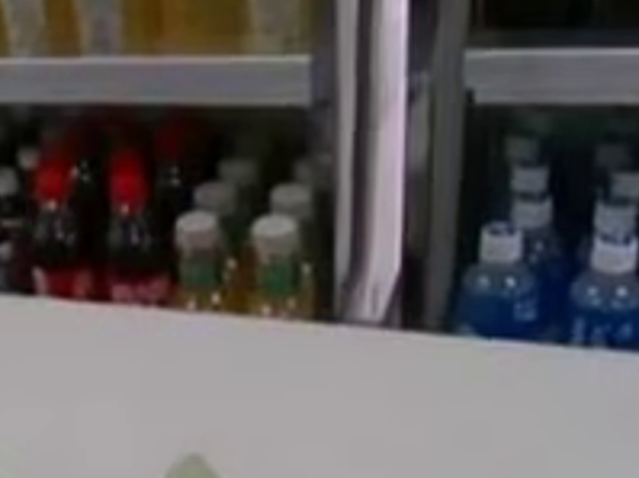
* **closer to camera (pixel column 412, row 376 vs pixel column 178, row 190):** pixel column 412, row 376
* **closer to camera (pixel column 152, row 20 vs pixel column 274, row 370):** pixel column 274, row 370
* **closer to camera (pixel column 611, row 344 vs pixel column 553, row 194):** pixel column 611, row 344
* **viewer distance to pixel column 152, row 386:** 31.0 centimeters
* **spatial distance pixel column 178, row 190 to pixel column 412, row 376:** 69.5 centimeters
